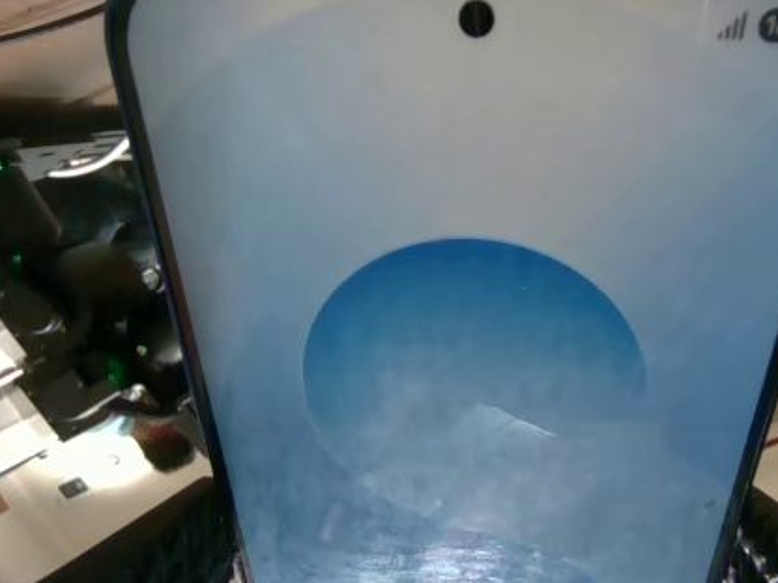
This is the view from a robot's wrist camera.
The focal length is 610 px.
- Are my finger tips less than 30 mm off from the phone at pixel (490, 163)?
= No.
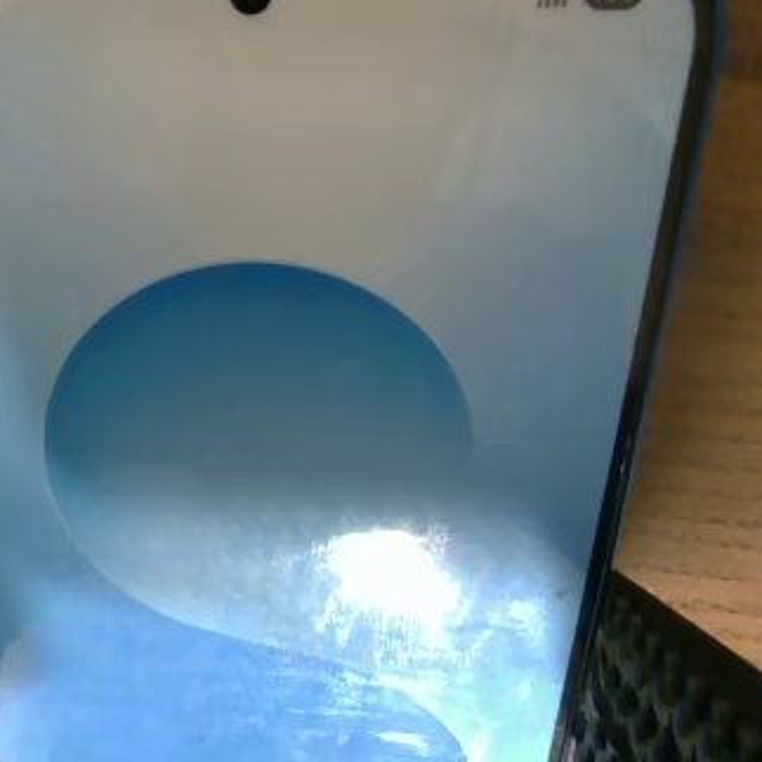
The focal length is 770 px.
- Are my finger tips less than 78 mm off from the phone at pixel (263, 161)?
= Yes.
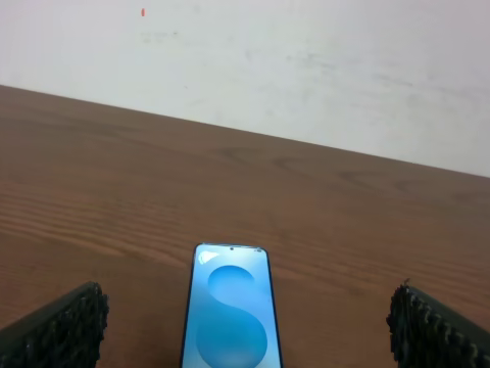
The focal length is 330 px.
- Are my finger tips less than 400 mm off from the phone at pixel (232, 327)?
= Yes.
